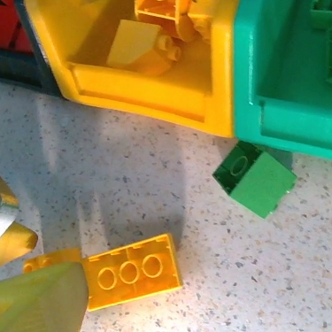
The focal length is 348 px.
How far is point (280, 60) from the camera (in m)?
0.20
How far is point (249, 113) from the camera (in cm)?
17.5
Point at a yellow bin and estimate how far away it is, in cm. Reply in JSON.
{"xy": [147, 86], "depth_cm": 19.8}
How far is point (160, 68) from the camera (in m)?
0.23
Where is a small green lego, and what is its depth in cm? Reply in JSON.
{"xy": [254, 179], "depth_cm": 18.7}
